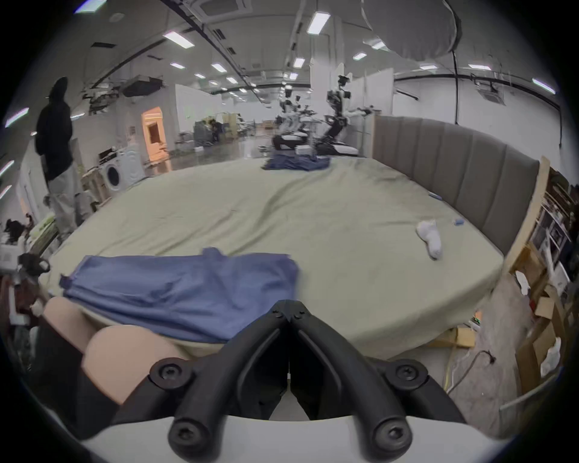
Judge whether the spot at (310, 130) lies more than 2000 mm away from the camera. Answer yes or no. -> yes
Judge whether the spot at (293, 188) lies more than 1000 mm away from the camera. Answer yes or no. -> no
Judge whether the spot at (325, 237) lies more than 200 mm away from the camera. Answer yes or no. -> yes
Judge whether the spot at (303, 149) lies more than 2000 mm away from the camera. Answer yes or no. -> yes
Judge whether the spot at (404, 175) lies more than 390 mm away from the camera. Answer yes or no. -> yes
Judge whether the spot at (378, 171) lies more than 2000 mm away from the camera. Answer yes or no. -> no
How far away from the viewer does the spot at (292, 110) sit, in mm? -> 3392 mm
